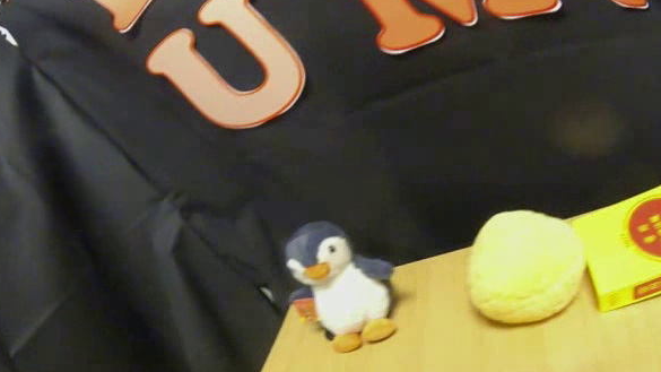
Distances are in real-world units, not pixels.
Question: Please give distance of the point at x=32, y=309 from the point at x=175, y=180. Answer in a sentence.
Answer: The distance separating the point at x=32, y=309 and the point at x=175, y=180 is roughly 51.0 cm.

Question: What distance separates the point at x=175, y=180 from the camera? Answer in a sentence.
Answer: Along the camera's viewing axis, the point at x=175, y=180 is 90.2 cm out.

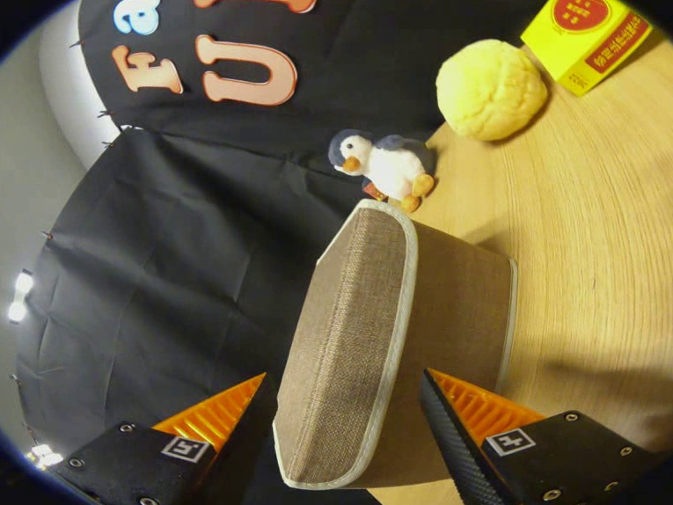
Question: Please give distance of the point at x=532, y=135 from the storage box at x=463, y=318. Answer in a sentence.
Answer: The distance separating the point at x=532, y=135 and the storage box at x=463, y=318 is roughly 26.9 cm.

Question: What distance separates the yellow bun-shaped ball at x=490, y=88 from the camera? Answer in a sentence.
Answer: Along the camera's viewing axis, the yellow bun-shaped ball at x=490, y=88 is 23.7 cm out.

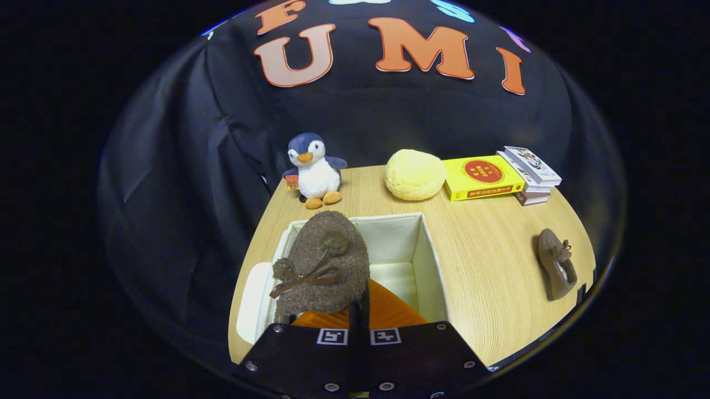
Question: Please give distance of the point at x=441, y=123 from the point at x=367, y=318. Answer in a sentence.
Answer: The distance separating the point at x=441, y=123 and the point at x=367, y=318 is roughly 70.2 cm.

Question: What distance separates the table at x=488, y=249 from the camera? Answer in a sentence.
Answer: Along the camera's viewing axis, the table at x=488, y=249 is 32.9 cm out.

